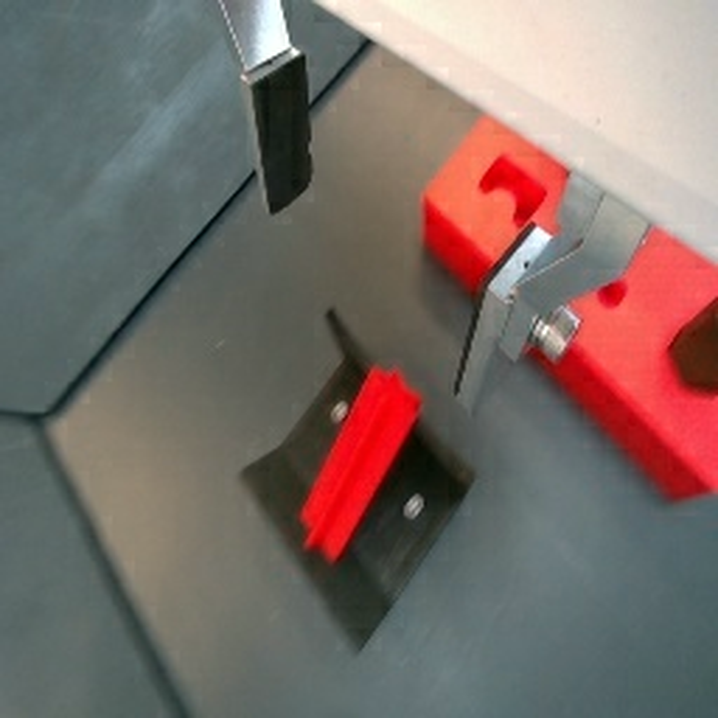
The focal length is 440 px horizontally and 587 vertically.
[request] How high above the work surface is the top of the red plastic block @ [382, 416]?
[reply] It reaches 8.4 cm.
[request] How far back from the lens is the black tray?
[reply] Somewhere near 31.3 cm.
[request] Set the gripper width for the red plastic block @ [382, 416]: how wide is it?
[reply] Looks like 3.8 cm.
